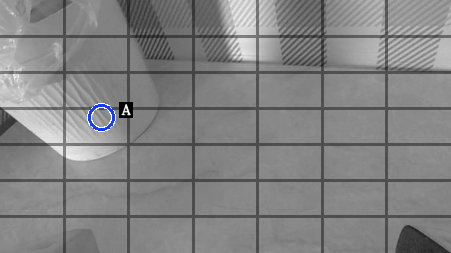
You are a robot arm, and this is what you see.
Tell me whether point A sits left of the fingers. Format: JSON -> {"estimate": true}
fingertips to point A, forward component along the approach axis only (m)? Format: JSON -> {"estimate_m": 0.367}
